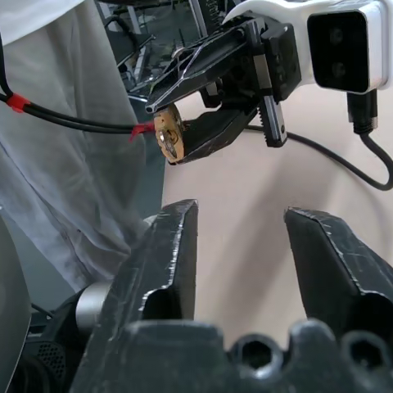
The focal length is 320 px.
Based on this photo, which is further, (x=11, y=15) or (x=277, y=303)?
(x=11, y=15)

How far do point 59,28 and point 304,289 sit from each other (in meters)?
0.659

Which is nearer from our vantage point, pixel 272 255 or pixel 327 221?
pixel 327 221

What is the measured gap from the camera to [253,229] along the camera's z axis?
27.2 cm

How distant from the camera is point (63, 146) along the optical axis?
0.685m

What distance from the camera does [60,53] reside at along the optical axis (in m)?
0.614

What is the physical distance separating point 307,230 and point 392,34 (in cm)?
12.6

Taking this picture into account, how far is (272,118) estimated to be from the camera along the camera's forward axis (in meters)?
0.191

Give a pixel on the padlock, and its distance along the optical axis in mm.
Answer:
(169, 141), 151 mm

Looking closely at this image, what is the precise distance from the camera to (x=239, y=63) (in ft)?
0.576

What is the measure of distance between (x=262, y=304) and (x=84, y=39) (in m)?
0.653

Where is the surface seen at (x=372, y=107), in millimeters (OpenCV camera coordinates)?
(104, -53, 185)

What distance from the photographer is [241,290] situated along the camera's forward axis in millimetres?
235

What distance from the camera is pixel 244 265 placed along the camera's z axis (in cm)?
24.9

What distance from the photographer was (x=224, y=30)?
17.5 cm

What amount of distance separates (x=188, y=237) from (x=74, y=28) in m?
0.684

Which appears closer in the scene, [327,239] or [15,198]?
[327,239]

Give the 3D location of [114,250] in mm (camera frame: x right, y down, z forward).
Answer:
(-231, 151, 934)
